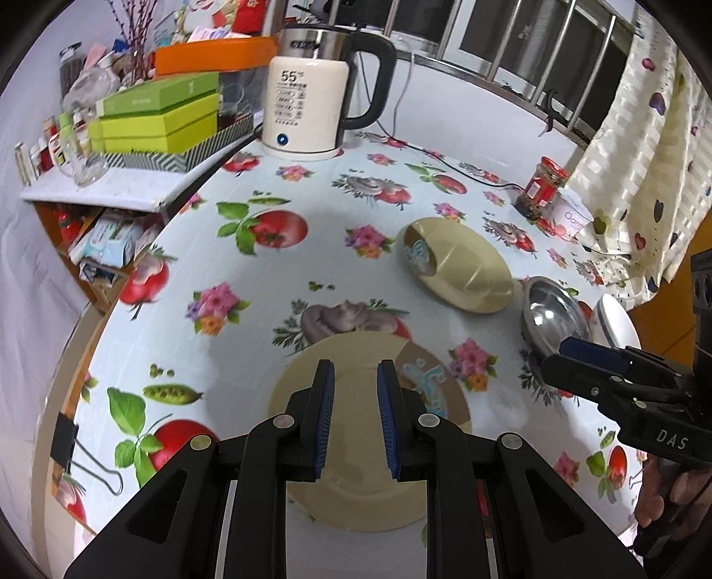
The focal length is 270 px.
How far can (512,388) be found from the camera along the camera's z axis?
0.231 meters

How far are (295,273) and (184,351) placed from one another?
0.129 meters

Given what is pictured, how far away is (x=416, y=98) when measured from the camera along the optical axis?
1.788 feet

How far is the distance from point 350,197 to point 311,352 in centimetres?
24.6

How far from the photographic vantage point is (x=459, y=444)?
0.217 feet

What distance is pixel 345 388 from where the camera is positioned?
19.5cm

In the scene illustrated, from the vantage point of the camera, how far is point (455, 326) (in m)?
0.263

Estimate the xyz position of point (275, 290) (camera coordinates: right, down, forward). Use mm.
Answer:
(-72, -8, 247)

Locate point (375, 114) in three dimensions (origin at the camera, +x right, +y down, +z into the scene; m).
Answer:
(0.034, -0.291, 0.360)

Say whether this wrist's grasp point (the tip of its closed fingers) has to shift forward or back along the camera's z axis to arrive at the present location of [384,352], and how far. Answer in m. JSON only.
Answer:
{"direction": "forward", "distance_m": 0.076}

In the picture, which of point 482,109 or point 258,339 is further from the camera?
point 482,109

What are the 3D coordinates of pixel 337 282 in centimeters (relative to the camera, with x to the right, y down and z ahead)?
(-1.6, -1.6, 26.7)

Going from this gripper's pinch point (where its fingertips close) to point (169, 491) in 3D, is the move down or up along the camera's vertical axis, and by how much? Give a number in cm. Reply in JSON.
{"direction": "down", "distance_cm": 1.8}

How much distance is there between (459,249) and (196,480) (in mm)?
347

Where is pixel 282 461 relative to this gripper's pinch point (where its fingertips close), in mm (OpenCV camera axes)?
(-20, 12, -64)

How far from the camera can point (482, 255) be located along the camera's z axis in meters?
0.326

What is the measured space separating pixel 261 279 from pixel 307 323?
0.064m

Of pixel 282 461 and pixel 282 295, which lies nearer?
pixel 282 461

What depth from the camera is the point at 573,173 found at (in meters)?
0.520

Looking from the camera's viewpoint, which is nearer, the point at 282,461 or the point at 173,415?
the point at 282,461

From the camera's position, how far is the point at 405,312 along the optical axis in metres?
0.261

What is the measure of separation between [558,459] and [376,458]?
204mm

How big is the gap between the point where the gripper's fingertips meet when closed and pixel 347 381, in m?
0.070

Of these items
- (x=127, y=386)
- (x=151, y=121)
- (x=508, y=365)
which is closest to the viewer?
(x=127, y=386)

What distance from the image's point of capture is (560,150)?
53.3cm

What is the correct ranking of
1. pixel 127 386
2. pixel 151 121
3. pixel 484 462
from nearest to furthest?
pixel 484 462 < pixel 127 386 < pixel 151 121

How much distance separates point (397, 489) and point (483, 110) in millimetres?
785
